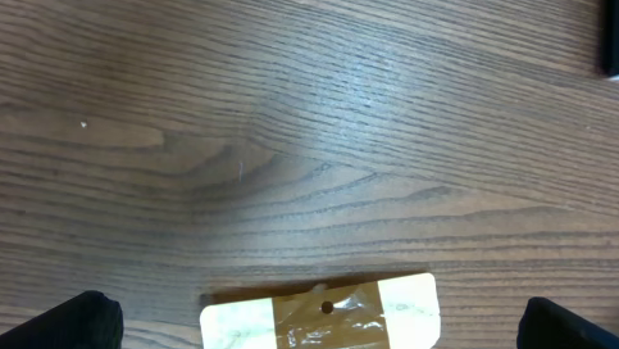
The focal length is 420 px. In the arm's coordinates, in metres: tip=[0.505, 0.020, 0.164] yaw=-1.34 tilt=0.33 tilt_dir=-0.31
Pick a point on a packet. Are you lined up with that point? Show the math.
Packet: pixel (336, 341)
Spot straight below the gripper: (265, 177)
Gap right in the image ≈ 0.042 m
Gap up in the image ≈ -0.104 m
Image right, in the arm's axes = (cos(yaw), sin(yaw)) = (cos(-1.34), sin(-1.34)) = (0.229, -0.973)
Image up, in the arm's axes = (-sin(yaw), cos(yaw)) = (0.973, 0.229)
Move = gap right × image right + gap up × image up = 0.042 × (0.229, -0.973) + (-0.104) × (0.973, 0.229) = (-0.092, -0.065) m
New position = tip + move = (0.505, 0.020) + (-0.092, -0.065) = (0.413, -0.045) m
Distance to move = √((-0.092)² + (-0.065)²) = 0.113 m
Lined up (within 0.02 m)? 0.113 ≥ 0.02, so no
